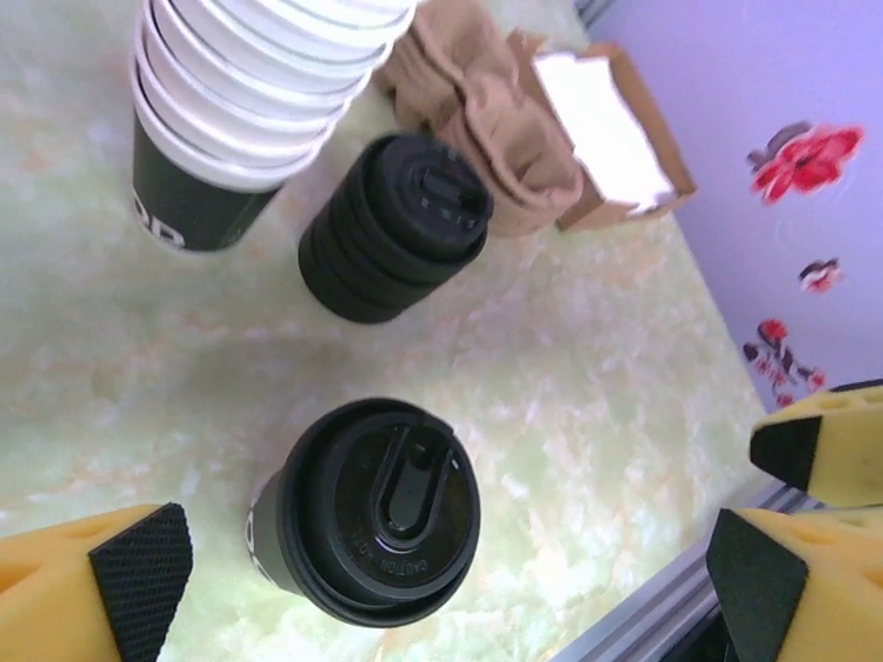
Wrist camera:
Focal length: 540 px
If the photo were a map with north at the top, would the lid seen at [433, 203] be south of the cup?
No.
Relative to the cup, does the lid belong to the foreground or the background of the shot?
The background.
